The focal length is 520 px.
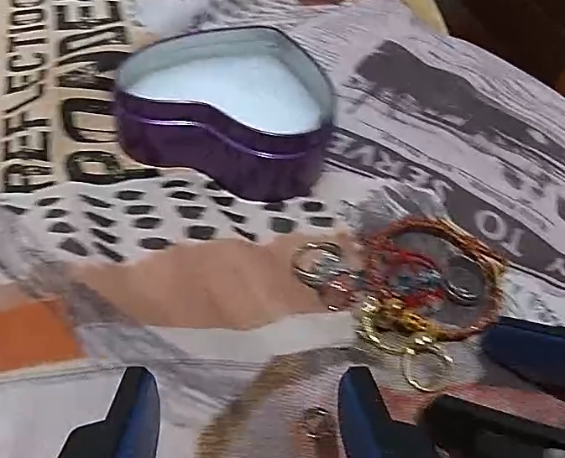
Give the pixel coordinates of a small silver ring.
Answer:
[313,423]

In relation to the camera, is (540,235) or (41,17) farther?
(41,17)

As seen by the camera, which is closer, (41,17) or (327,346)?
(327,346)

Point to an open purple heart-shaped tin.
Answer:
(227,111)

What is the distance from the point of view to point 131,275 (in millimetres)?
166

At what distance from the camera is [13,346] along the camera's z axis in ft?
0.397

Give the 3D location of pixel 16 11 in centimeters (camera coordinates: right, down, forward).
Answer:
(-16.0, -13.6, 26.6)

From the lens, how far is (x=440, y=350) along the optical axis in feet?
0.592

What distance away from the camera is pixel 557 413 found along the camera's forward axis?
0.163 m

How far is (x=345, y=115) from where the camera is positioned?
0.271 metres

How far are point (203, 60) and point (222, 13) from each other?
102 mm

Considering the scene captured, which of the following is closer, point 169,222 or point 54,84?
point 169,222

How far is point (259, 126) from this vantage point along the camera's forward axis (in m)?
0.220

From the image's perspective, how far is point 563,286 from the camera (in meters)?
0.209

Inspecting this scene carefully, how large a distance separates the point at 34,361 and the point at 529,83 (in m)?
0.377

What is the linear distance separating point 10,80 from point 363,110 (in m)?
0.190

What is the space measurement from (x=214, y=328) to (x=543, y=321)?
0.135 meters

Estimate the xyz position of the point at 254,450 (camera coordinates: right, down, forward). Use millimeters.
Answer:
(-7, 59, 128)

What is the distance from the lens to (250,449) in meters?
0.128
